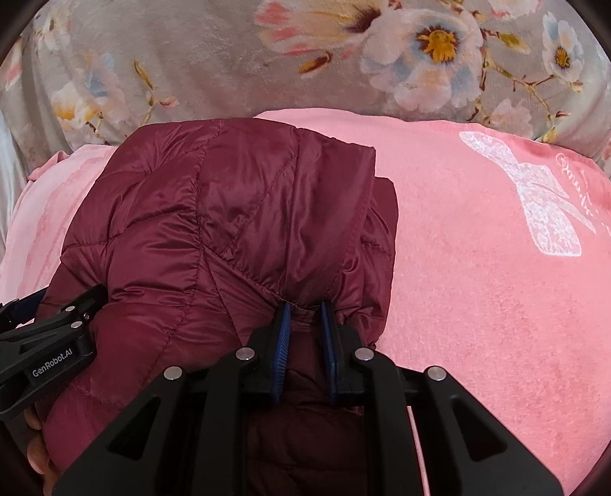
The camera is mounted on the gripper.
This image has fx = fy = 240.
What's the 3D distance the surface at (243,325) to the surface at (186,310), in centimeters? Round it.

3 cm

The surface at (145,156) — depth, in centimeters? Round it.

15 cm

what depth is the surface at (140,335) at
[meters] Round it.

0.09 m

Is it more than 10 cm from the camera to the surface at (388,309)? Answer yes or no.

yes

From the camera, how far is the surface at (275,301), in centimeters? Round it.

11 cm

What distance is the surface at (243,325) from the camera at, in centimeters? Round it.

11 cm

